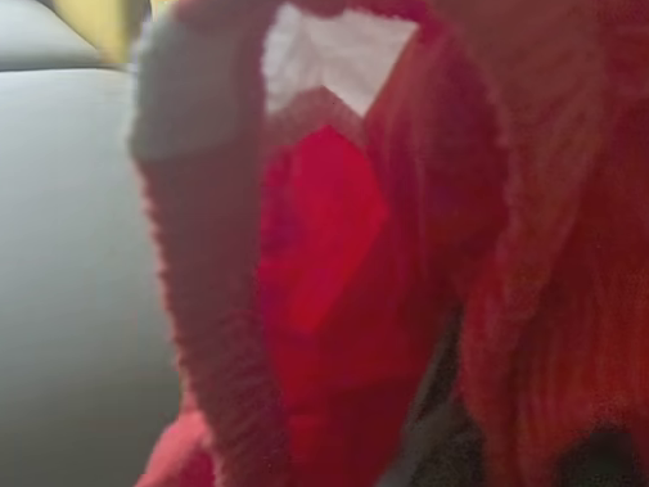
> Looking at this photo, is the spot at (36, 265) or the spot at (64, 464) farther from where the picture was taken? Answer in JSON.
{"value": "spot at (36, 265)"}
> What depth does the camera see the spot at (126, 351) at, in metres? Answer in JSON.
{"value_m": 0.570}
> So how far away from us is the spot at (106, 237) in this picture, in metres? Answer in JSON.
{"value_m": 0.728}
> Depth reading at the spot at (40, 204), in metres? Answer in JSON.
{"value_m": 0.803}
